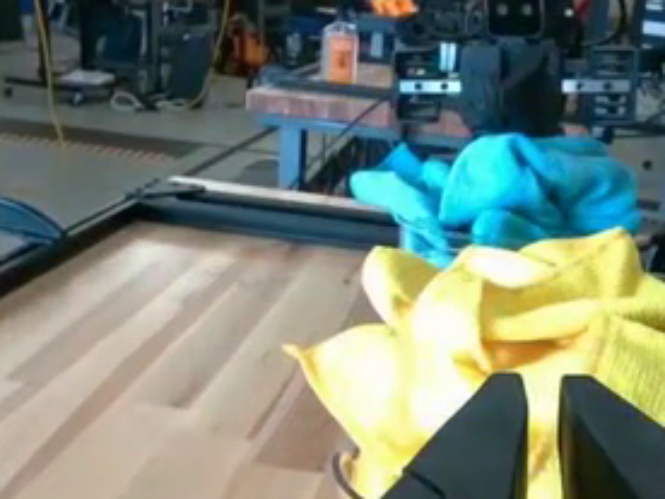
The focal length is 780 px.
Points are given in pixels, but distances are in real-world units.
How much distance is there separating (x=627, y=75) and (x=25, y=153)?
13.586 feet

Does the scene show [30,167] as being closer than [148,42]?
Yes

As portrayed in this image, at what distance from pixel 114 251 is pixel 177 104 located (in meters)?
4.88

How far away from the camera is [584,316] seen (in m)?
0.26

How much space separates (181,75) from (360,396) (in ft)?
16.27

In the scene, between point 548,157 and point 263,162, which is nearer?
point 548,157

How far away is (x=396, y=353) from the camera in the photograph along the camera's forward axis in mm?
302

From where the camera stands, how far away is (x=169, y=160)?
4273 millimetres

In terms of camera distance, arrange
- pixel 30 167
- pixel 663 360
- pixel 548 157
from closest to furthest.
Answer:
pixel 663 360 < pixel 548 157 < pixel 30 167

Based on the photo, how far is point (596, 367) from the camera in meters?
0.23

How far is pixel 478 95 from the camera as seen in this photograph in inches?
21.69

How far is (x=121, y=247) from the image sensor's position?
2.427 feet

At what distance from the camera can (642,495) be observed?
6.5cm

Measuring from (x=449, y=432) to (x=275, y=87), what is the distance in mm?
1998

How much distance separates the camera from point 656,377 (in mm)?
219

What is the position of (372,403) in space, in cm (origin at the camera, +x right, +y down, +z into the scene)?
(1.5, 5.6, 28.2)

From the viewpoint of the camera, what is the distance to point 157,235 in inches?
30.86

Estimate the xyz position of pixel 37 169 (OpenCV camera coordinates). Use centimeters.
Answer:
(-135.9, -37.0, 402.2)

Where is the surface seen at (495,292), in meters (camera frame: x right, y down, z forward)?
(0.061, 0.016, 0.284)

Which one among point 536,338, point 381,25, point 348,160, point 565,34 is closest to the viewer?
point 536,338

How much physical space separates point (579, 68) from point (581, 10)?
0.321ft

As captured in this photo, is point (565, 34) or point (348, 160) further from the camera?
point (348, 160)

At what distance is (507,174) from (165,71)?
15.775ft
